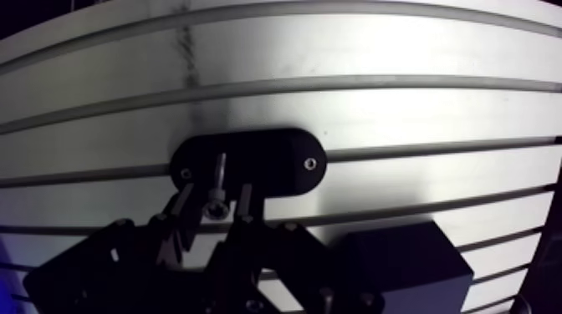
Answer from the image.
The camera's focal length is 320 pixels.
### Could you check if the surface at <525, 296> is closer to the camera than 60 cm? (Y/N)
Y

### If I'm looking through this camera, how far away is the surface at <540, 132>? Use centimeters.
around 21.3 cm

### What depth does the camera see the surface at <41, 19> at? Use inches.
around 6.7 in

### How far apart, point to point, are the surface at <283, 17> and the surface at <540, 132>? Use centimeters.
around 24.1 cm

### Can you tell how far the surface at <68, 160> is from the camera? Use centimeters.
around 21.1 cm

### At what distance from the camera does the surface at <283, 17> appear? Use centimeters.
around 18.2 cm

